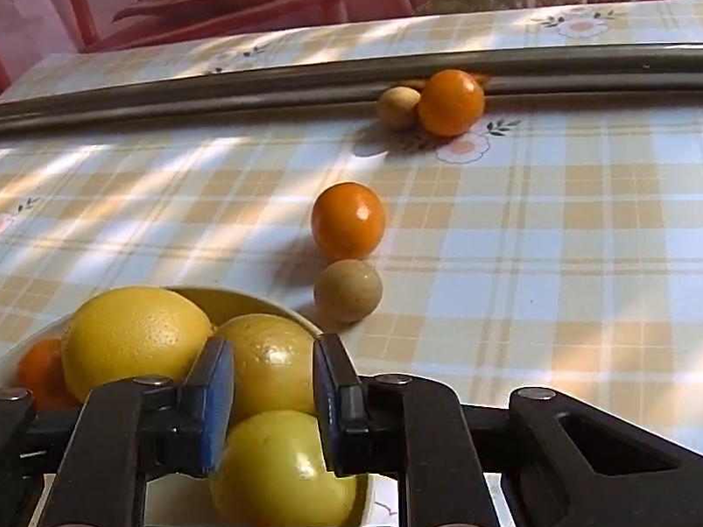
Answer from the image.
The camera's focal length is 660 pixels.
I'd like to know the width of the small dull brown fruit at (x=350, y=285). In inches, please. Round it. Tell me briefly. It's about 1 inch across.
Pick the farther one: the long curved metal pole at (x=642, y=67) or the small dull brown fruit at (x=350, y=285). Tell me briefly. The long curved metal pole is deeper.
